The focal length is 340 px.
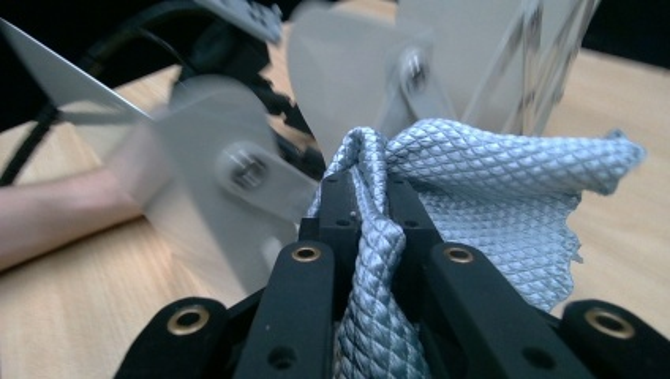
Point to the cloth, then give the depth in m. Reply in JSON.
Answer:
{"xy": [489, 190], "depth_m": 0.108}

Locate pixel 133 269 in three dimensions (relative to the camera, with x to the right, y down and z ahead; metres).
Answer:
(-0.146, 0.058, 0.248)

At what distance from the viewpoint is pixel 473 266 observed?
67mm

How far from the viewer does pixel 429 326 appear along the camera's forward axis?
73 millimetres

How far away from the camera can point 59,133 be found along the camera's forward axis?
0.392m

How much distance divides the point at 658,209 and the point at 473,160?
0.232m

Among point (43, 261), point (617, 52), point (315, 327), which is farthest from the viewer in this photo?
point (617, 52)

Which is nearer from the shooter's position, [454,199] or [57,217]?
[454,199]

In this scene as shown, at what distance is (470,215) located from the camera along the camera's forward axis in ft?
0.387

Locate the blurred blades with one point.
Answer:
(214, 182)

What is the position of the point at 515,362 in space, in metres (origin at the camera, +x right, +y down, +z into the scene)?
(0.025, 0.023, 0.046)

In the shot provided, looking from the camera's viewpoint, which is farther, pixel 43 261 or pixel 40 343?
pixel 43 261

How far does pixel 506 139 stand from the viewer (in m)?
0.102

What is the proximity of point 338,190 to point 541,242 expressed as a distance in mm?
71

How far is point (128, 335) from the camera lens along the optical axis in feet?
0.699

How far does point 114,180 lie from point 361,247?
0.783ft

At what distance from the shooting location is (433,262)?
0.069 m

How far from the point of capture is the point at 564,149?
9.8cm

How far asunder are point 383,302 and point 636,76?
0.441 meters
